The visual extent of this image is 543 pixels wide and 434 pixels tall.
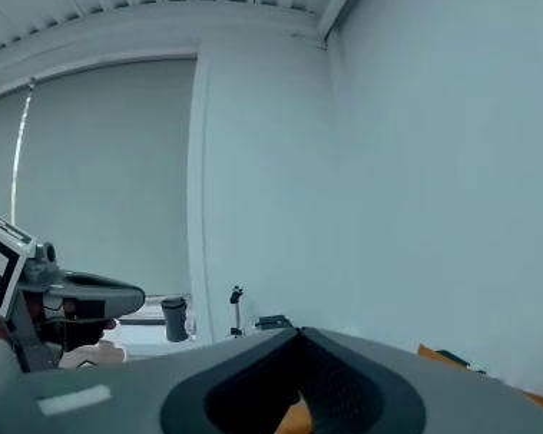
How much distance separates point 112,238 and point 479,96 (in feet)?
7.401

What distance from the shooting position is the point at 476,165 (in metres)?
0.555

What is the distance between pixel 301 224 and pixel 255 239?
0.341m

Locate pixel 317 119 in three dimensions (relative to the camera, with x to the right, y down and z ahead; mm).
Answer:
(337, -756, 1576)

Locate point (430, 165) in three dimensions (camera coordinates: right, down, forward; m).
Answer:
(0.672, -0.234, 0.771)

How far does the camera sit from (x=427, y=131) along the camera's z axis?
0.772m

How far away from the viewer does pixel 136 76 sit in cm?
158.0

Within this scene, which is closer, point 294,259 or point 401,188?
point 401,188

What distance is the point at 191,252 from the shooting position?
1.432 m

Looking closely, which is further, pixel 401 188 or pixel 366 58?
pixel 366 58

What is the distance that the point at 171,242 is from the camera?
60.98 inches

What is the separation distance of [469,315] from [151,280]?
190.2cm

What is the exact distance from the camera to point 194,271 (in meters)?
1.427

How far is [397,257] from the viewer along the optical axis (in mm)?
985

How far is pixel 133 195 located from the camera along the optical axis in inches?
60.58

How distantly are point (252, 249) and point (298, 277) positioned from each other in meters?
0.381

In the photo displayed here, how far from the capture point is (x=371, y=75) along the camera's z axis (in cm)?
113.3

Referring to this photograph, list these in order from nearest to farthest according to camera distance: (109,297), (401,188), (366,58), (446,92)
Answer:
(109,297) < (446,92) < (401,188) < (366,58)

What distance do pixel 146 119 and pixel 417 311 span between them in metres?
2.205

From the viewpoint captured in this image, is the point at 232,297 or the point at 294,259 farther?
the point at 294,259

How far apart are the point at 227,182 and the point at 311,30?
1.506m

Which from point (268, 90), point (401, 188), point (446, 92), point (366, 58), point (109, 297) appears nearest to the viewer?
point (109, 297)

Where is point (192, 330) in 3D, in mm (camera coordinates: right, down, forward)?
(-583, 798, 1424)
